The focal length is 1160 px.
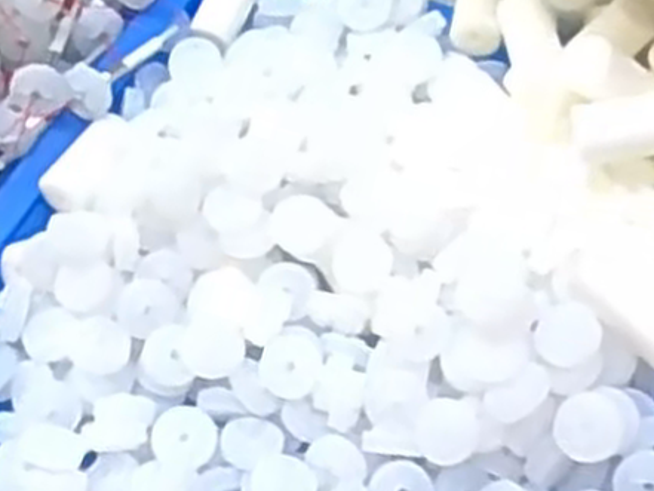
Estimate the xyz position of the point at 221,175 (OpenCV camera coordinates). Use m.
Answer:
(-0.037, -0.025, 0.411)

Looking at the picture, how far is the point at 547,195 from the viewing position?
0.394 m

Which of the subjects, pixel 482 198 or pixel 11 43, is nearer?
pixel 482 198

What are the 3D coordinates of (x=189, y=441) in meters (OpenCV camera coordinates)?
(-0.046, 0.065, 0.383)

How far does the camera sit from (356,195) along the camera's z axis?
410 mm

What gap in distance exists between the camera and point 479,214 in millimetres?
399

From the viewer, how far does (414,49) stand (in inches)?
18.10

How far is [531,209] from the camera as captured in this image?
1.295 ft

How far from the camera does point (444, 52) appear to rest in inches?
18.05

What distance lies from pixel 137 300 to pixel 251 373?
0.158ft

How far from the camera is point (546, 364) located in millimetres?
364

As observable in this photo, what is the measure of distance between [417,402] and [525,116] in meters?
0.121

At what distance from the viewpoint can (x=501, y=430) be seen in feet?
1.187

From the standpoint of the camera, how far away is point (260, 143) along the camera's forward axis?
421mm

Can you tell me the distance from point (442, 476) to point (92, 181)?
0.167 metres

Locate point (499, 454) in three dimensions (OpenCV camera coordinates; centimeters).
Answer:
(5.5, 6.7, 37.0)

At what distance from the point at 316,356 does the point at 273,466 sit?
39 millimetres

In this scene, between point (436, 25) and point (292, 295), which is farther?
point (436, 25)

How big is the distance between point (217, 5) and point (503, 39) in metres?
0.120

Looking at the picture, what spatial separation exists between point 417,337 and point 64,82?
0.549 feet
